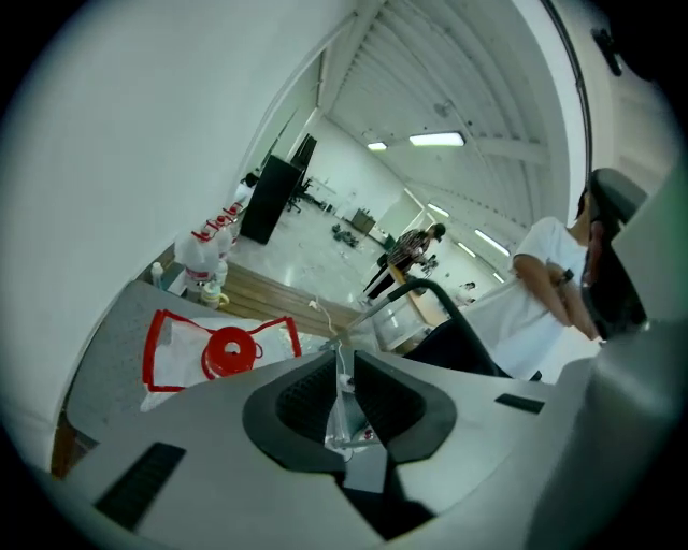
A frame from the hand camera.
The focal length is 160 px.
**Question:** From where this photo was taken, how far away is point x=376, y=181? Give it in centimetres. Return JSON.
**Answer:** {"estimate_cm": 500}

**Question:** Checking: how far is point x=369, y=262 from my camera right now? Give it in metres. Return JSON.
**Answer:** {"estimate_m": 4.16}

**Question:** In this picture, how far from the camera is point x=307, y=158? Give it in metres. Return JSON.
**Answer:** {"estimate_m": 4.19}

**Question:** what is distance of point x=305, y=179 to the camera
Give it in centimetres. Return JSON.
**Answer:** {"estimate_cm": 467}

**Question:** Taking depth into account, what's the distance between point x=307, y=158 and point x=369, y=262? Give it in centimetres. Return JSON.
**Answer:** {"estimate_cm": 359}

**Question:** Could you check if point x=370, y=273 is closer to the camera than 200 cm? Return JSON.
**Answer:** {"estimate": false}

